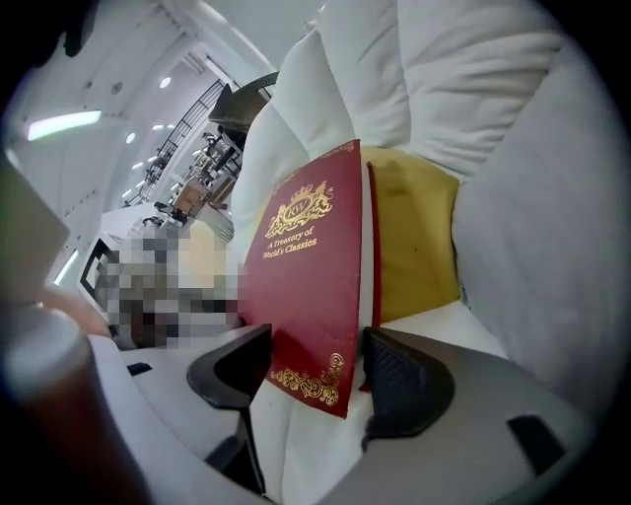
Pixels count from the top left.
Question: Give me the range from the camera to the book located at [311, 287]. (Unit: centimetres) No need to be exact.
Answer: It's 10 cm away.

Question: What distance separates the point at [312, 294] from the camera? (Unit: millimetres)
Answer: It's roughly 101 mm from the lens.

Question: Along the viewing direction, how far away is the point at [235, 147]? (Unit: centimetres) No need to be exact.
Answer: Roughly 102 cm.

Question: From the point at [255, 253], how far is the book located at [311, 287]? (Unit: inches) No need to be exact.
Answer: Looks like 3 in.

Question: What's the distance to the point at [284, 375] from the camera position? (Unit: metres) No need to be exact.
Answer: 0.09 m.

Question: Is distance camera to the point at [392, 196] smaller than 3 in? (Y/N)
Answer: N

